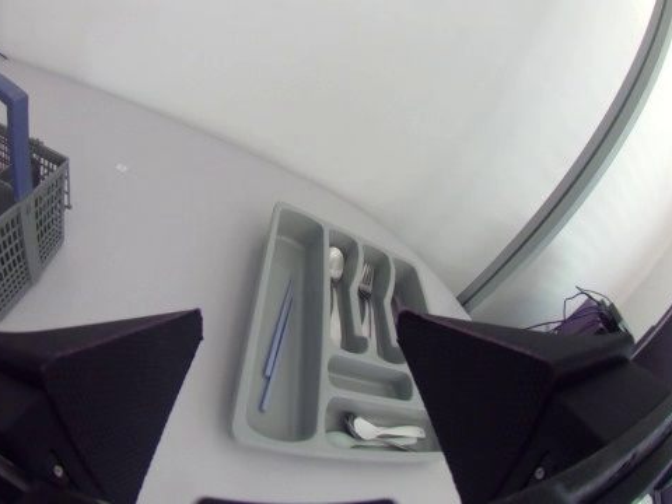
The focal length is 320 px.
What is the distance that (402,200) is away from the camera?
0.82 m

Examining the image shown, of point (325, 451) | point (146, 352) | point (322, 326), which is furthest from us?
point (322, 326)

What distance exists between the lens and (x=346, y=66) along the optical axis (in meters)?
0.60

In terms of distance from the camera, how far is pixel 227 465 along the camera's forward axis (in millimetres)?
231

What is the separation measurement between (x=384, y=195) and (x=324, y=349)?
54.7cm

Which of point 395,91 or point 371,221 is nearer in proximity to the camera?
point 395,91

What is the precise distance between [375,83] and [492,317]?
0.97 m

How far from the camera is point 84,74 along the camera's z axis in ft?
1.73

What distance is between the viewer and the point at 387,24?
1.795ft

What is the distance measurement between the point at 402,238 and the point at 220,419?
723mm

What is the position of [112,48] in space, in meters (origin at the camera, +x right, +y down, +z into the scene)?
(-0.524, -0.489, 0.504)

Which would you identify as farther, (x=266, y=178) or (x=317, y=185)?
(x=317, y=185)

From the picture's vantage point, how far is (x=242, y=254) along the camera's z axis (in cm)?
44.8

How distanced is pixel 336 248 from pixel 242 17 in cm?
52.5

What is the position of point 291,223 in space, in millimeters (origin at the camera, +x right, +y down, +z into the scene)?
(-70, -46, 505)

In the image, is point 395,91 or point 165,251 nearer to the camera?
point 165,251

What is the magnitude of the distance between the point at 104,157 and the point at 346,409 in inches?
20.89

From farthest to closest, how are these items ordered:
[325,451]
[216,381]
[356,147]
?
[356,147] → [216,381] → [325,451]

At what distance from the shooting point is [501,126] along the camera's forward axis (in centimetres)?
69.4

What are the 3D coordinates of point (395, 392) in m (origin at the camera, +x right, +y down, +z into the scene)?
(0.081, 0.184, 0.384)

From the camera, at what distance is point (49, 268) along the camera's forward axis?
24.7 centimetres

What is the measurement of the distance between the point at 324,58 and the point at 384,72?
0.14 m

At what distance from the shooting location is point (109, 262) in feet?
1.01
